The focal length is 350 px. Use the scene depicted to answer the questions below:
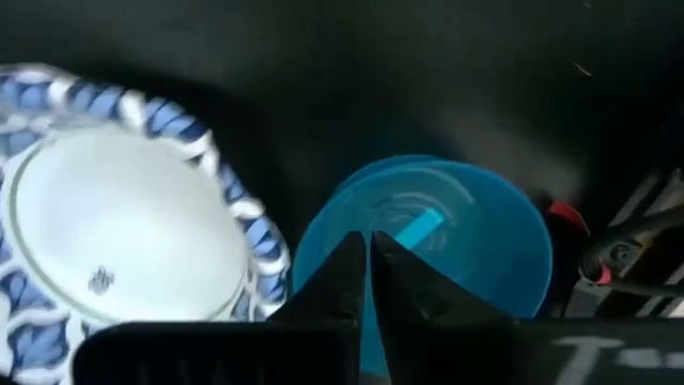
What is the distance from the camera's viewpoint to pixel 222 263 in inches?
8.34

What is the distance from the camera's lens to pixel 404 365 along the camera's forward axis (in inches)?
2.82

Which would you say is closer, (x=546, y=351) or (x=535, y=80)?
(x=546, y=351)

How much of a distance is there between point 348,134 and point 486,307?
12.8 centimetres

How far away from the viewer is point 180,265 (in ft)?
0.707

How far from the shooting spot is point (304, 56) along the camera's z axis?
0.164 meters

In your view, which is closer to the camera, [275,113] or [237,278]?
[275,113]

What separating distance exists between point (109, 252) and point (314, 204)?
132mm

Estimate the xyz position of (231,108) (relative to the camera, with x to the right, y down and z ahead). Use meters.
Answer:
(-0.056, -0.043, 0.177)

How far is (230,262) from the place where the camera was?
211 millimetres

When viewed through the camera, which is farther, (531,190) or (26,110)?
(531,190)

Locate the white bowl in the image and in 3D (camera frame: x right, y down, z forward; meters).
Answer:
[107,246], at (-0.142, 0.032, 0.210)

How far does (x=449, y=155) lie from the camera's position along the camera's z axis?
178 mm

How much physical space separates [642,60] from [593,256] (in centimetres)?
9.0

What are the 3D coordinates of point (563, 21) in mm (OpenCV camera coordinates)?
(97, -75, 151)

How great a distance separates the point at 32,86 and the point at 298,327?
0.126 metres

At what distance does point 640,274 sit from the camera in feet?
0.533

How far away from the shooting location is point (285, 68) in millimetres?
167
